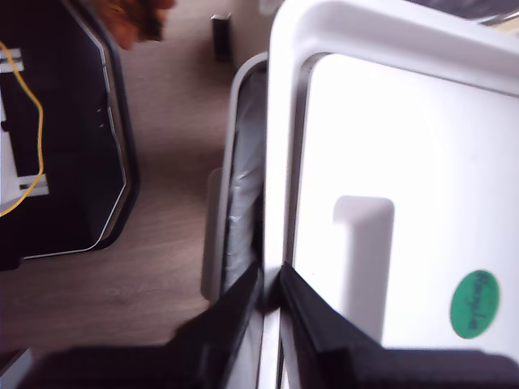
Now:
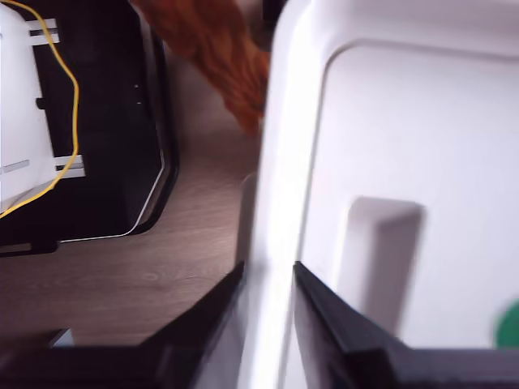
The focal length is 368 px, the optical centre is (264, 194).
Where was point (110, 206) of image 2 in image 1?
[74, 222]
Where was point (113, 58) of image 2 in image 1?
[77, 86]
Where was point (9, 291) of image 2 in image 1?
out of view
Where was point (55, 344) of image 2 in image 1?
[13, 365]
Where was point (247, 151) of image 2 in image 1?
[203, 168]
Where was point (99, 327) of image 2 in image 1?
[60, 345]
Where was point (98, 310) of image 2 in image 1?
[59, 328]
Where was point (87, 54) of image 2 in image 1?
[52, 82]
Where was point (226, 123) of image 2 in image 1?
[183, 143]
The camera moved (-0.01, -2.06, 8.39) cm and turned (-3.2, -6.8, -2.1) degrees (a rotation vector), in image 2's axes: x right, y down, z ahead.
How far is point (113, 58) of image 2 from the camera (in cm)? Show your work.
In image 1: (77, 86)
Lens distortion: small
Corrected for the turn = (77, 86) rotated by (3.2, 6.8, 2.1) degrees = (130, 64)
Shift in x = 130 − 113 = 17 px
Pixels from centre = 130 − 264 = -134 px
Depth = (focal length × move right − pixels from centre × move ahead) / shift = (368 × (-0.01) − (-134) × 8.39) / 17 = (-3.68 − (-1124.26)) / 17 = 1120.58 / 17 = 65.9 cm
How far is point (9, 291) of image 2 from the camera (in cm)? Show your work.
In image 1: out of view, so can't triangulate
Depth ≈ 91.3 cm
